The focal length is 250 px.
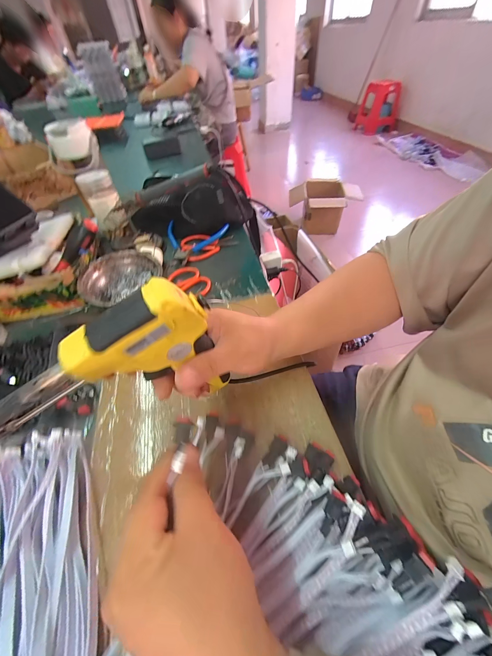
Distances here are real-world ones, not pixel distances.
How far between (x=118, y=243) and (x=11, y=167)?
0.57m

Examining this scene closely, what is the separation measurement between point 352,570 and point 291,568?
4.6 centimetres

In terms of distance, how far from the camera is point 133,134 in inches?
45.41

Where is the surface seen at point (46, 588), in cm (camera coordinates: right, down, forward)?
(-15.7, 20.6, 20.0)

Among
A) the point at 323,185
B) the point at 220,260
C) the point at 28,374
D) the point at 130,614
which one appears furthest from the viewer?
the point at 323,185

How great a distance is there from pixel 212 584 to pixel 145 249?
0.46 m

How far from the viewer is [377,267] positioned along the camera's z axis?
12.29 inches

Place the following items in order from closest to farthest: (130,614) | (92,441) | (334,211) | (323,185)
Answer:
(130,614)
(92,441)
(334,211)
(323,185)

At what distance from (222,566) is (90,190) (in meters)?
0.58

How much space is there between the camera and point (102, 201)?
0.47 meters

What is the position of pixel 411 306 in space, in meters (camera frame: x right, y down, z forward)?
(0.207, -0.027, 0.316)

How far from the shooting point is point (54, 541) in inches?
8.64

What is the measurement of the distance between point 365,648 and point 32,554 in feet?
0.86

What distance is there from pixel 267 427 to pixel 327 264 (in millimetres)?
778

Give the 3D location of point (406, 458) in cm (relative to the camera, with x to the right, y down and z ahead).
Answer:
(16.6, 13.5, 26.1)

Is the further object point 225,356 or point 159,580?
point 225,356

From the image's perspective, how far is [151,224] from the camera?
55.9 centimetres

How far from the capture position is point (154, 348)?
0.18 metres

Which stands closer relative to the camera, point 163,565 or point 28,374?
point 163,565

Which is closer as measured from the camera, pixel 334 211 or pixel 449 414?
pixel 449 414

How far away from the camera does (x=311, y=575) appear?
0.636 ft

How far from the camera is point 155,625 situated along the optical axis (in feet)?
0.40

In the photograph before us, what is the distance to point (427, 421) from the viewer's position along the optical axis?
0.26 m
